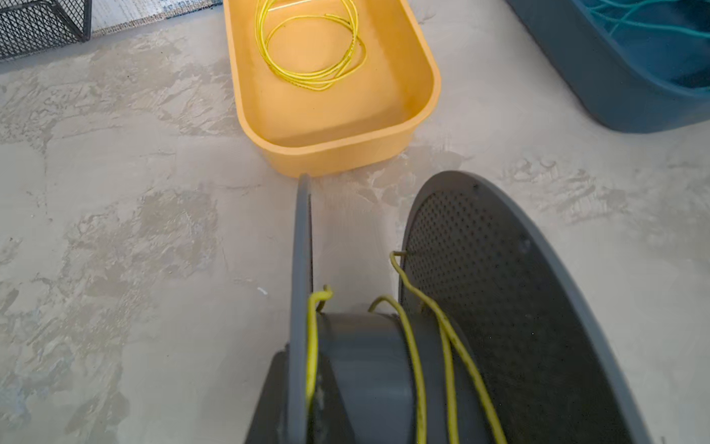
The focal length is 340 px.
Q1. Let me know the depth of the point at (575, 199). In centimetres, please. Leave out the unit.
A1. 31.4

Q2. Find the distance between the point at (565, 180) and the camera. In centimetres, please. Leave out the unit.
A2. 31.9

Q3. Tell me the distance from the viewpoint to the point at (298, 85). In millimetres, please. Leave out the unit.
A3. 334

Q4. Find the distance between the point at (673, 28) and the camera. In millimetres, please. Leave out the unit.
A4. 336

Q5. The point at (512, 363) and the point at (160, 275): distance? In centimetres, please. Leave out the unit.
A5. 26.7

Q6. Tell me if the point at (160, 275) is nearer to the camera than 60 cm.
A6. yes

